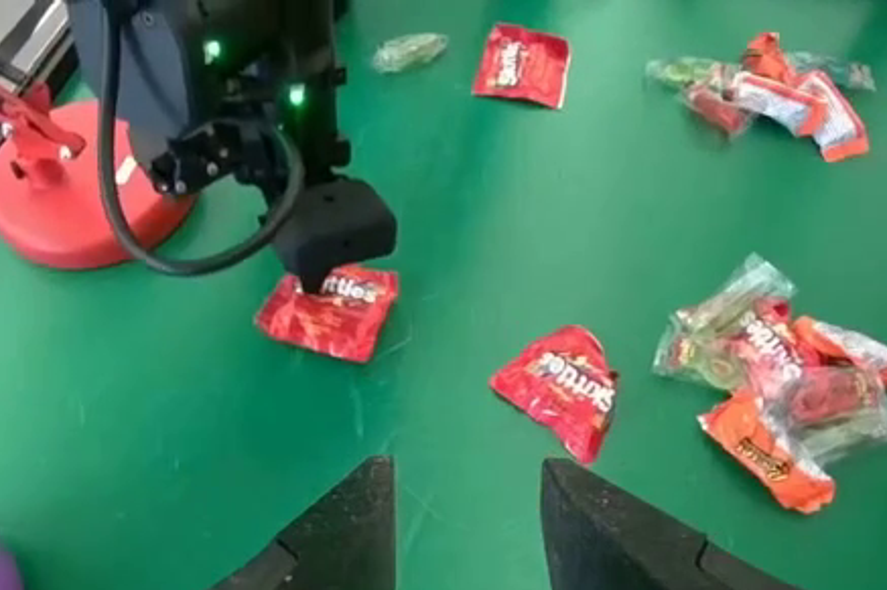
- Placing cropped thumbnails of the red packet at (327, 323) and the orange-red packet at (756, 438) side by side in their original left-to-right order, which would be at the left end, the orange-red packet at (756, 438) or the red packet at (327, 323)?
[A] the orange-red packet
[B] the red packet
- [B]
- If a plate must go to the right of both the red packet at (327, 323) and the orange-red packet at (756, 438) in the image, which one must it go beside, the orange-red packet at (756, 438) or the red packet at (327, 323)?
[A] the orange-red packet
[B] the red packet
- [A]
